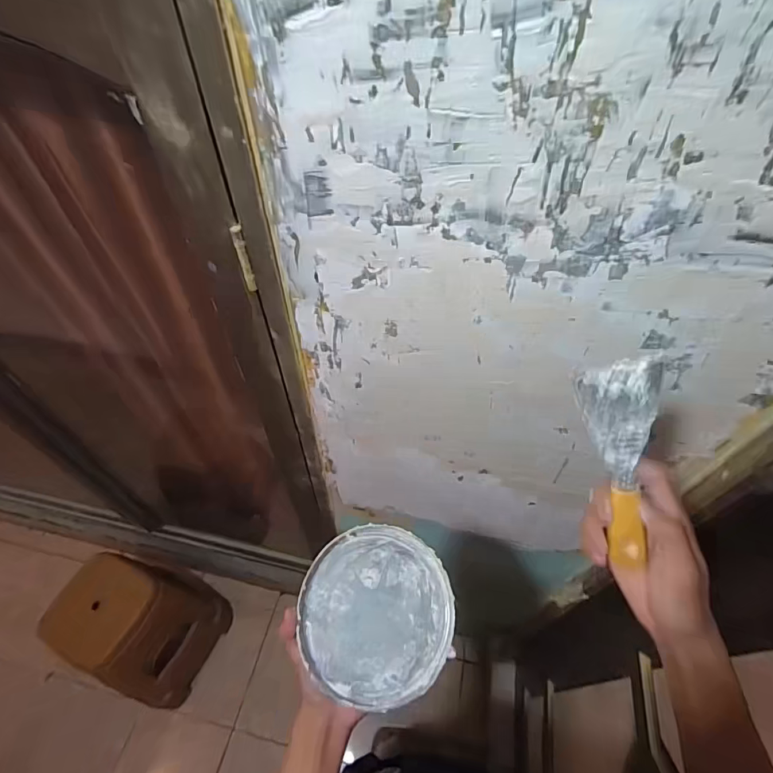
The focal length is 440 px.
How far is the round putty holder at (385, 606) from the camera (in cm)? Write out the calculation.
Edges: (375, 523), (375, 713)
Physical size ~ 18.4 cm
Size in pixels = 713 - 523 = 190 px
Distance from the camera = focal length * physical size / size in pixels = 440 * 18.4 / 190 = 42.6 cm
